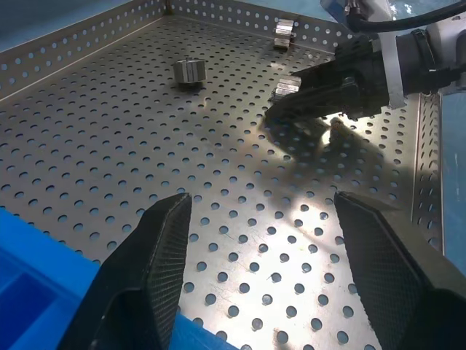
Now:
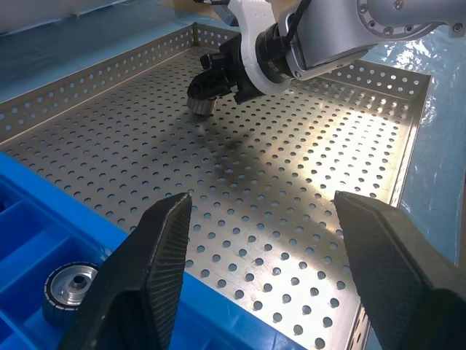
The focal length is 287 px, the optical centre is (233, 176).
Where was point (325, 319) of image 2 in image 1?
[336, 333]
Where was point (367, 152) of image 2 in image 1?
[366, 132]
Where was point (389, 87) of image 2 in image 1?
hidden
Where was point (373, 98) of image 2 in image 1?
hidden
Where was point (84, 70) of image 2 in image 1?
[34, 38]
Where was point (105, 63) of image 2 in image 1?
[61, 30]
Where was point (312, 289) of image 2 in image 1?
[318, 297]
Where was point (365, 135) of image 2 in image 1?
hidden
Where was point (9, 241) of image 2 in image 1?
out of view
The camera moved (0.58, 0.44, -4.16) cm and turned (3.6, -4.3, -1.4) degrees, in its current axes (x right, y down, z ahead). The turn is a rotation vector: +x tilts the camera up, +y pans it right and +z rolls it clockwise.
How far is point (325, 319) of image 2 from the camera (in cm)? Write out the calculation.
Same point in image 1: (336, 333)
Lens distortion: small
With the camera's turn undone = (336, 333) rotated by (-3.6, 4.3, 1.4) degrees = (361, 366)
Disparity in y = 366 - 319 = 47 px
Pixels from centre = 366 - 176 = 190 px
Depth = (focal length * move down - pixels from centre * move ahead) / disparity = (287 * 0.44 - 190 * (-4.16)) / 47 = (126.28 - (-790.4)) / 47 = 916.68 / 47 = 19.5 cm
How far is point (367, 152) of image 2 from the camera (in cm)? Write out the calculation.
Same point in image 1: (366, 132)
Lens distortion: small
With the camera's turn undone = (366, 132) rotated by (-3.6, 4.3, 1.4) degrees = (393, 153)
Disparity in x = 393 - 367 = 26 px
Pixels from centre = 393 - 233 = 160 px
Depth = (focal length * move right - pixels from centre * move ahead) / disparity = (287 * 0.58 - 160 * (-4.16)) / 26 = (166.46 - (-665.6)) / 26 = 832.06 / 26 = 32.0 cm
